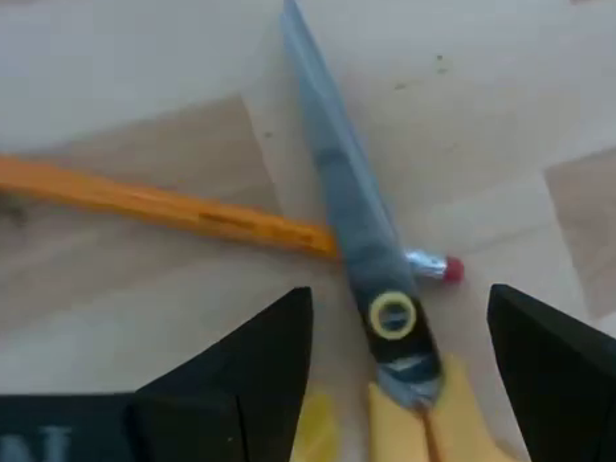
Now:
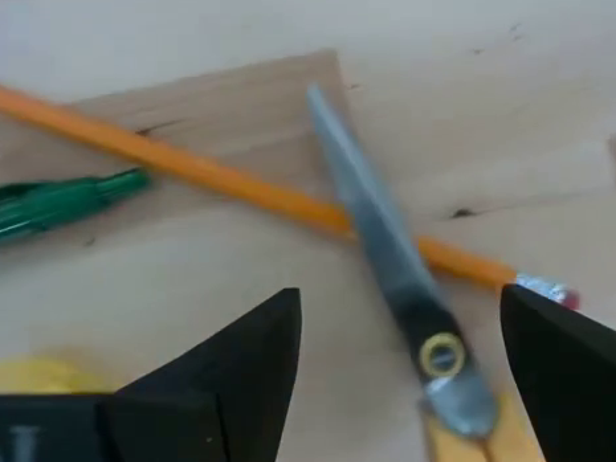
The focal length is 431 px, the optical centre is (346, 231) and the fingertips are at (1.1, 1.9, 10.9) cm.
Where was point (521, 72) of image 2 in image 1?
[450, 107]
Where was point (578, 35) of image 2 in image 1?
[507, 62]
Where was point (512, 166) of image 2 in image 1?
[448, 209]
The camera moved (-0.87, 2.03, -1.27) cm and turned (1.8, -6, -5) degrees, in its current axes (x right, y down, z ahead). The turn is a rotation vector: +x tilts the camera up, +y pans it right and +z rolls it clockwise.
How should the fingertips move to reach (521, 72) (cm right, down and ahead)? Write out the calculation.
Same point in image 1: (450, 107)
Lens distortion: small
With the camera's turn undone = (450, 107) rotated by (-1.8, 6, 5) degrees = (508, 129)
Shift in y = 129 - 72 = 57 px
Pixels from centre = 129 - 231 = -102 px
Depth = (focal length * move down - pixels from centre * move ahead) / shift = (431 * 2.03 - (-102) * (-1.27)) / 57 = (874.93 - 129.54) / 57 = 745.39 / 57 = 13.1 cm
Right of the camera = (x - centre x) * depth / focal length = (521 - 346) * 13.1 / 431 = 5.3 cm
Down from the camera = (y - centre y) * depth / focal length = (72 - 231) * 13.1 / 431 = -4.8 cm
From the fingertips = (right, down, depth) - fingertips = (5.3, -4.8, 13.1) - (1.1, 1.9, 10.9) = (4.2, -6.7, 2.2) cm
Would the fingertips close on that exact spot? no
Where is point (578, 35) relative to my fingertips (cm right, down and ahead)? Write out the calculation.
Same point in image 1: (507, 62)
Lens distortion: small
With the camera's turn undone = (507, 62) rotated by (-1.8, 6, 5) degrees = (573, 87)
Shift in y = 87 - 35 = 52 px
Pixels from centre = 87 - 231 = -144 px
Depth = (focal length * move down - pixels from centre * move ahead) / shift = (431 * 2.03 - (-144) * (-1.27)) / 52 = (874.93 - 182.88) / 52 = 692.05 / 52 = 13.3 cm
Right of the camera ~ 7.2 cm
Down from the camera ~ -6.2 cm
From the fingertips = (right, down, depth) - fingertips = (7.2, -6.2, 13.3) - (1.1, 1.9, 10.9) = (6.1, -8.1, 2.4) cm
Would the fingertips close on that exact spot? no
